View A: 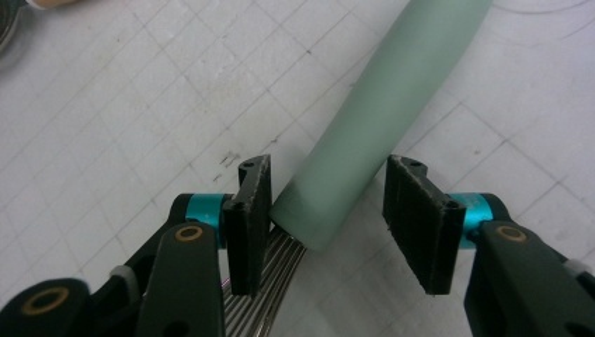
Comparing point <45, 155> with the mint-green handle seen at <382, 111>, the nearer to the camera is the mint-green handle seen at <382, 111>.
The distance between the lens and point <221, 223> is 73mm.
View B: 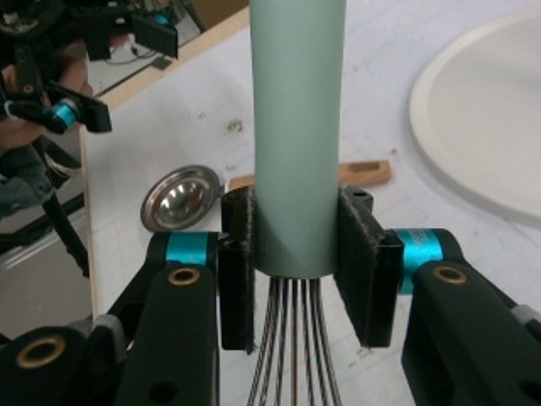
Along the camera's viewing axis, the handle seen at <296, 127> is 85mm out.
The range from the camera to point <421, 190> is 249mm.
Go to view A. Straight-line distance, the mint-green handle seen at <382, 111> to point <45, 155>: 172mm.
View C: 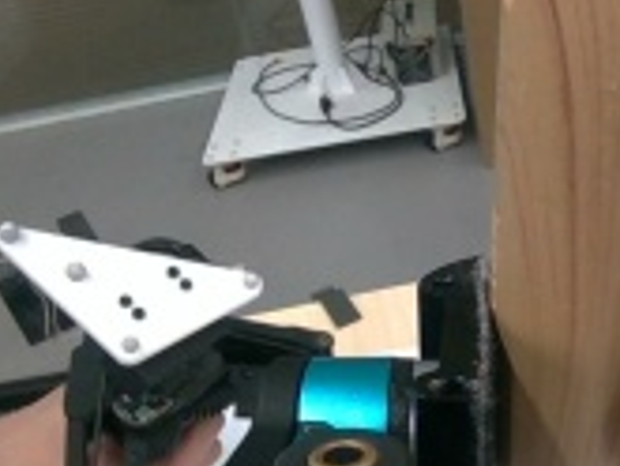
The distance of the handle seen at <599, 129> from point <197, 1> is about 2668mm.
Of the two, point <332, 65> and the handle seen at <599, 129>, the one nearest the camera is the handle seen at <599, 129>.
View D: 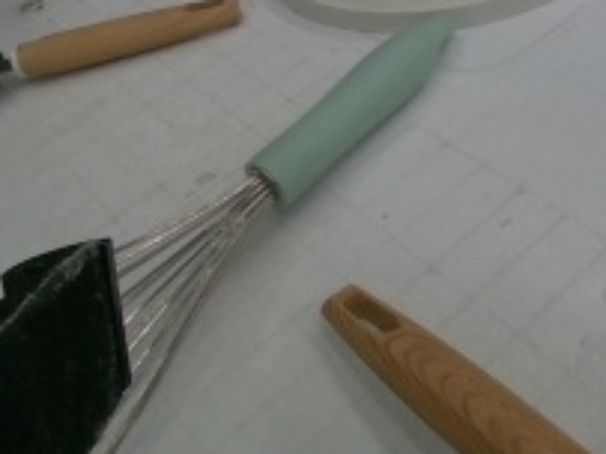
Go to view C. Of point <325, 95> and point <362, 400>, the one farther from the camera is point <325, 95>.
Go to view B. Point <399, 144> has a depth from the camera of 277mm.
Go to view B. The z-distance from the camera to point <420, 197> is 246mm.
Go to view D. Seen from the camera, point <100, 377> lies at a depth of 83mm.
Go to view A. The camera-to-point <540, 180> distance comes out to 97mm.
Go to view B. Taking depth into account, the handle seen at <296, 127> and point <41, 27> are 246mm apart.
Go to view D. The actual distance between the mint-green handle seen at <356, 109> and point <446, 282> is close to 82mm.
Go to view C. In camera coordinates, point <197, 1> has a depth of 2630mm.
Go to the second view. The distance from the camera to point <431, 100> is 278mm.
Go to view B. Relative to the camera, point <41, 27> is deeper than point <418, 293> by 172mm.
